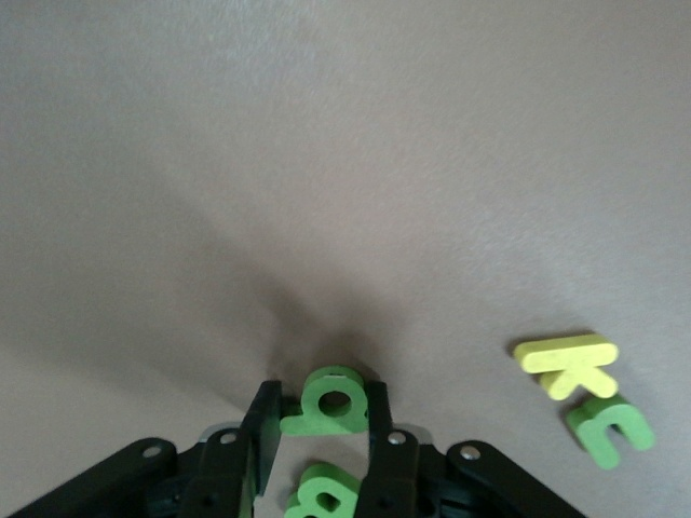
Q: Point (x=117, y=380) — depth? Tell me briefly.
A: The z-distance from the camera to point (x=117, y=380) is 158 millimetres.
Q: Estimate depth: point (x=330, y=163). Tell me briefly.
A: The z-distance from the camera to point (x=330, y=163) is 139 millimetres.
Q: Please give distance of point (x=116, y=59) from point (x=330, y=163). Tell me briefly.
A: From point (x=116, y=59) to point (x=330, y=163) it is 75 millimetres.
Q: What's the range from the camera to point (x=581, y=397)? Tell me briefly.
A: The camera is separated from point (x=581, y=397) by 159 millimetres.
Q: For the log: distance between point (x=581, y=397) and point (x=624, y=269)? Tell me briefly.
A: Going straight from point (x=581, y=397) to point (x=624, y=269) covers 51 millimetres.
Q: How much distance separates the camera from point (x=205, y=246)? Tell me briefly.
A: In this image, the depth of point (x=205, y=246) is roughly 146 millimetres.
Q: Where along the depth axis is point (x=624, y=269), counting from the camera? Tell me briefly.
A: The distance between the lens and point (x=624, y=269) is 147 millimetres.
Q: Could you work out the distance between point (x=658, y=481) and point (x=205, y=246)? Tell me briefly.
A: The estimated distance from point (x=205, y=246) to point (x=658, y=481) is 199 millimetres.
